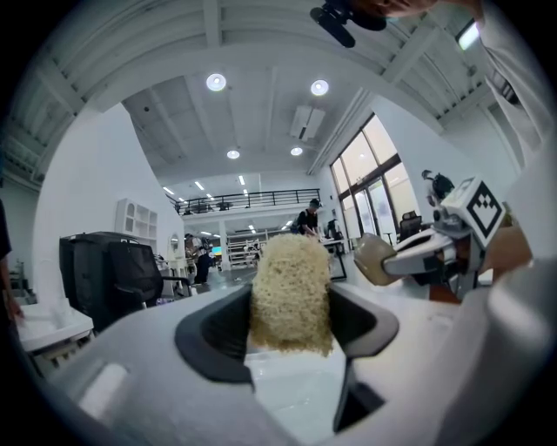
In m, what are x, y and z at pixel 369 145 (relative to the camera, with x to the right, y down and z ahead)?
(2.967, -2.676, 3.828)

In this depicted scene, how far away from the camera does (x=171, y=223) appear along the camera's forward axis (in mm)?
3189

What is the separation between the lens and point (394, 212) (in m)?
3.358

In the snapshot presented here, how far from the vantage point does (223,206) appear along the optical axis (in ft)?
21.160

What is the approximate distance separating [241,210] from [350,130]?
19.073ft

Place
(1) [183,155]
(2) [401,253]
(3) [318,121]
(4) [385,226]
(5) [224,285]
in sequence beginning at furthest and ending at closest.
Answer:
(1) [183,155] > (3) [318,121] > (4) [385,226] > (5) [224,285] > (2) [401,253]

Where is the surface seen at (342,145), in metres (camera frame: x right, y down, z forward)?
(2.525, -3.325, 5.148)

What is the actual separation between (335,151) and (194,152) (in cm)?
701.8

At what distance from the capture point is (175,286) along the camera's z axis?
2.512 metres

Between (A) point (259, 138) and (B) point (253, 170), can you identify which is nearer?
(A) point (259, 138)

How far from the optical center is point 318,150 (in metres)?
5.967

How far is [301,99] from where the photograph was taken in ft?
12.723

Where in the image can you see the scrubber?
[289,293]

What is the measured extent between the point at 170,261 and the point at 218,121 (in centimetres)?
554.3

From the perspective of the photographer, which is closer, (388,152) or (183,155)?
(388,152)

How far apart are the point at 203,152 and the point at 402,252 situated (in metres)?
7.906

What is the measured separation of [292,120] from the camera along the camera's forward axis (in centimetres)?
482.1

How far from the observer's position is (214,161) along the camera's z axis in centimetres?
607.4
